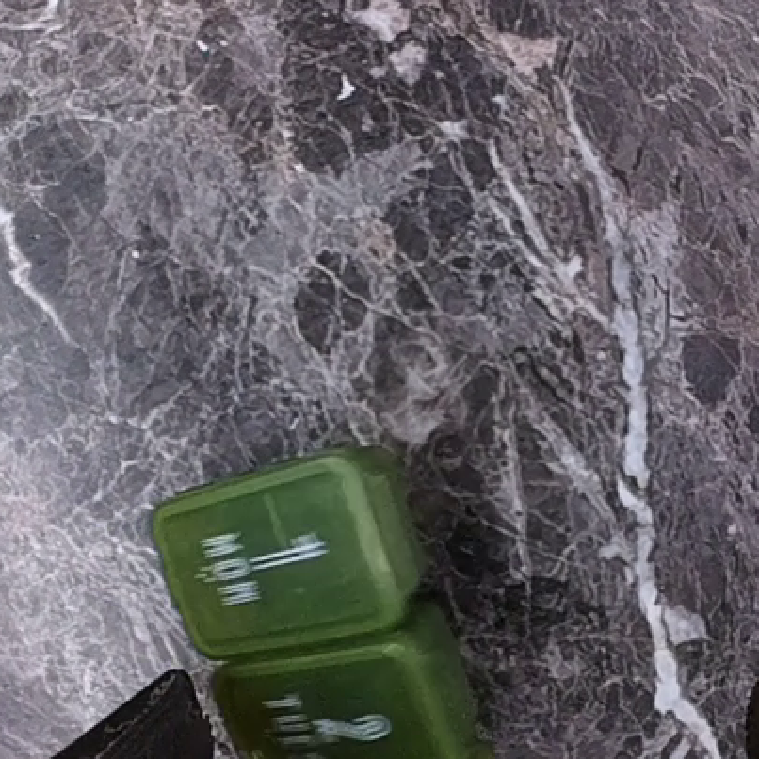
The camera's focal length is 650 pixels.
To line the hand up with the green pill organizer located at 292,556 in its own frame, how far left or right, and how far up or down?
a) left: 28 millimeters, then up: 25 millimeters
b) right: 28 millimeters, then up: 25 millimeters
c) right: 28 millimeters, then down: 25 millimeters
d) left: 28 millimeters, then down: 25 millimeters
a
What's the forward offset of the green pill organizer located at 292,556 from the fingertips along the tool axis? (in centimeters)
1.0 centimeters
